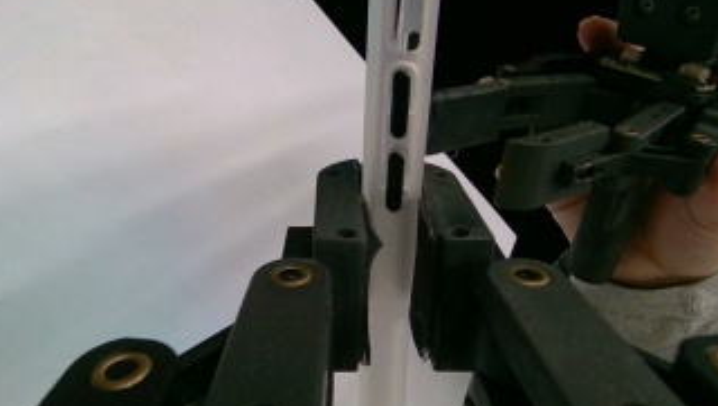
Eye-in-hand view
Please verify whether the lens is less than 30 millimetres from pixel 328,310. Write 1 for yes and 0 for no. 0
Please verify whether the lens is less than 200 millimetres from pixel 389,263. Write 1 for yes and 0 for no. 1
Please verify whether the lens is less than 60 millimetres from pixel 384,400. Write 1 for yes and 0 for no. 0
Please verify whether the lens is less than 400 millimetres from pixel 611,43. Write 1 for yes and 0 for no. 1
